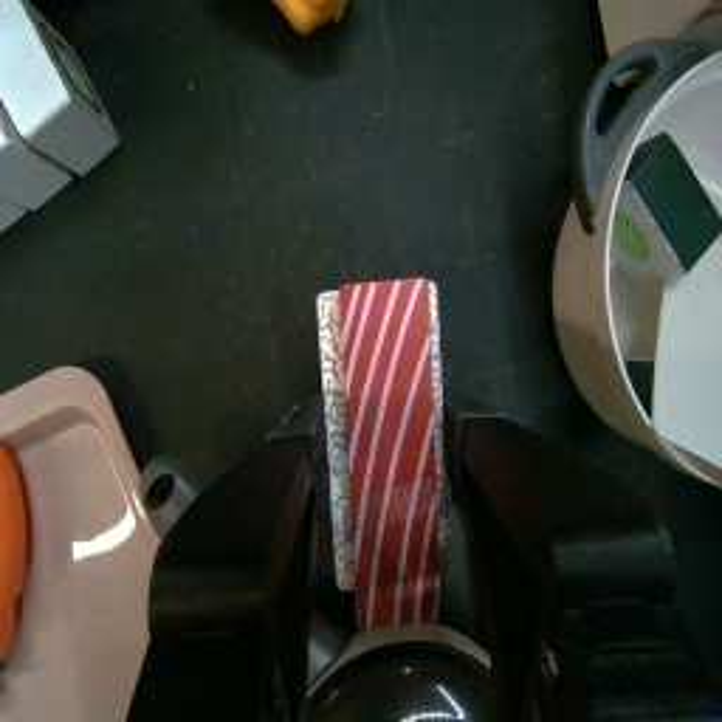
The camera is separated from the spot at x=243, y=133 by 0.209 m.
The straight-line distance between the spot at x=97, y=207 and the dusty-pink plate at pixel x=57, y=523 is 0.110 m.
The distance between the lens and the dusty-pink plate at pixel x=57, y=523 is 0.198 m.
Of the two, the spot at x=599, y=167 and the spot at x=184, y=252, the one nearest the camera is the spot at x=599, y=167.
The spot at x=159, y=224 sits 0.204 m from the camera.
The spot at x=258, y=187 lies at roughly 0.208 m from the camera.
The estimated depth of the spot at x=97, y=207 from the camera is 0.204 m.
